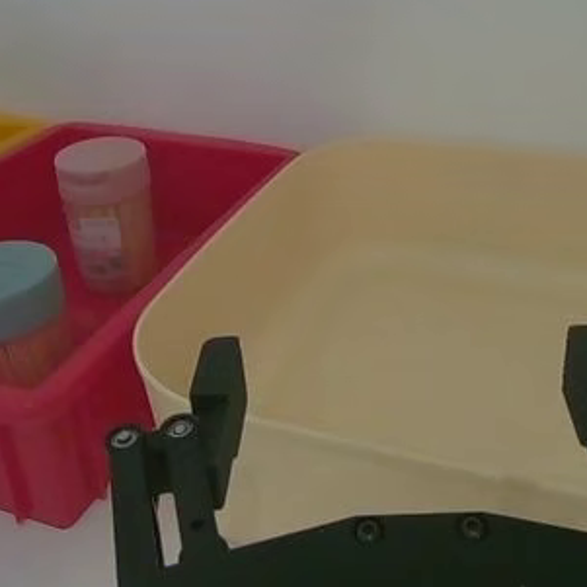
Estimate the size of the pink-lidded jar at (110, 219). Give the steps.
Actual size ≈ 8.9 cm
Opposite edges: (97, 139), (122, 291)
Apparent size = √((122 − 97)² + (291 − 139)²) = 154 px
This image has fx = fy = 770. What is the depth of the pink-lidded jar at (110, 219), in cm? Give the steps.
Depth = focal length × actual size / apparent size = 770 × 8.9 / 154 = 44.5 cm
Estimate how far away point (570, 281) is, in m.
0.46
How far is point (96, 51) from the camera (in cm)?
51.3
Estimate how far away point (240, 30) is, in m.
0.48
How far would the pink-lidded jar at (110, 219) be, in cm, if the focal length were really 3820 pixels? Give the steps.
Depth = focal length × actual size / apparent size = 3820 × 8.9 / 154 = 220.8 cm
